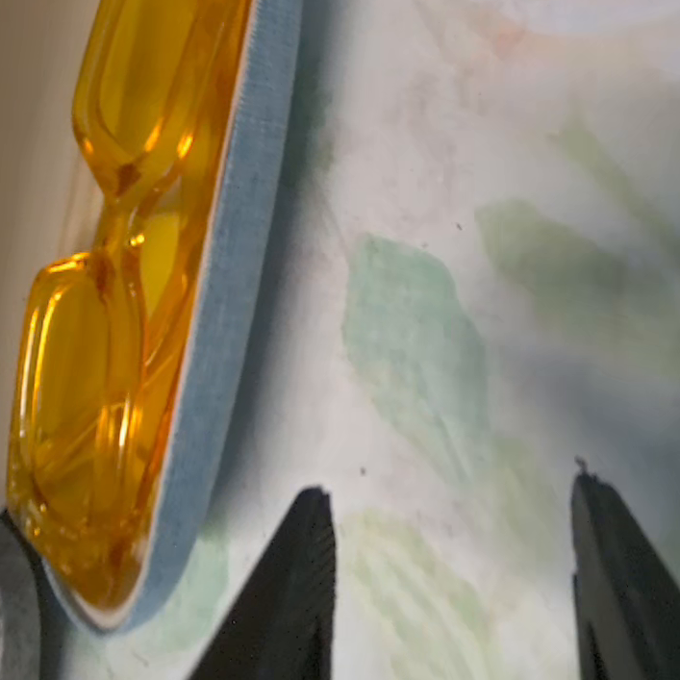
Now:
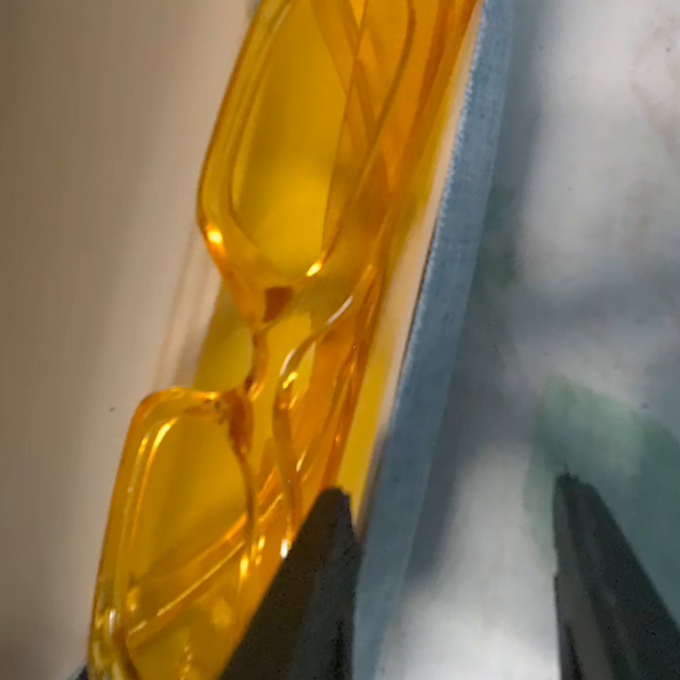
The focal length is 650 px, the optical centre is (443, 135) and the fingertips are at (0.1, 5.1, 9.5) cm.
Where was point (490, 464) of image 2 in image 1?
[315, 309]
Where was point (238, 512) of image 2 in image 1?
[99, 338]
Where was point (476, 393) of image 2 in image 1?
[305, 255]
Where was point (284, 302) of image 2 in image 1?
[131, 177]
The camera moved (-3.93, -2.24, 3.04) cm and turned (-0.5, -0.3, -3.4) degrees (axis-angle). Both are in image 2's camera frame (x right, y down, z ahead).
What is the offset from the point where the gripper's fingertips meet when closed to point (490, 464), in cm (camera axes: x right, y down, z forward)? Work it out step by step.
Match in image 1: (315, 309)
Lens distortion: small
With the camera's turn undone = (315, 309) rotated by (0.5, 0.3, 3.4) degrees = (309, 295)
Shift in x = 309 − 490 = -181 px
Pixels from centre = 309 − 443 = -134 px
Depth = (focal length × move right − pixels from centre × move ahead) / shift = (650 × (-3.93) − (-134) × 3.04) / (-181) = (-2554.5 − (-407.36)) / (-181) = -2147.14 / (-181) = 11.9 cm
Right of the camera ≈ 0.8 cm
Down from the camera ≈ 5.6 cm
From the fingertips = (right, down, depth) − fingertips = (0.8, 5.6, 11.9) − (0.1, 5.1, 9.5) = (0.7, 0.5, 2.4) cm
Between the fingers? no
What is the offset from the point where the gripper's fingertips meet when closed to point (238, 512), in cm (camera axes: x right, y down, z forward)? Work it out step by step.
Match in image 1: (99, 338)
Lens distortion: small
With the camera's turn undone = (99, 338) rotated by (0.5, 0.3, 3.4) degrees = (93, 311)
Shift in y = 311 − 512 = -201 px
Pixels from centre = 311 − 135 = 176 px
Depth = (focal length × move down − pixels from centre × move ahead) / shift = (650 × (-2.24) − 176 × 3.04) / (-201) = (-1456 − 535.04) / (-201) = -1991.04 / (-201) = 9.9 cm
Right of the camera ≈ -3.2 cm
Down from the camera ≈ 5.4 cm
From the fingertips = (right, down, depth) − fingertips = (-3.2, 5.4, 9.9) − (0.1, 5.1, 9.5) = (-3.3, 0.3, 0.4) cm
Between the fingers? maybe
